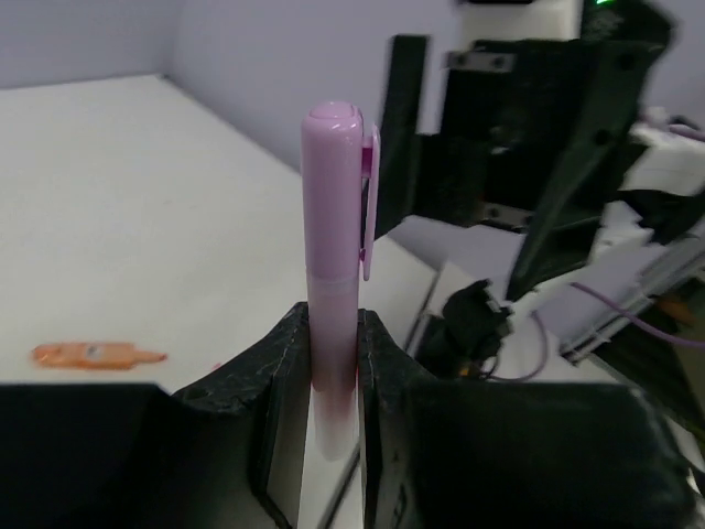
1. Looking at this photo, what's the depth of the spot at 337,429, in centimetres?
14.4cm
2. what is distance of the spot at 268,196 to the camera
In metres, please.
0.755m
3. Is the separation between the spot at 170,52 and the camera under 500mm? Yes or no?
no
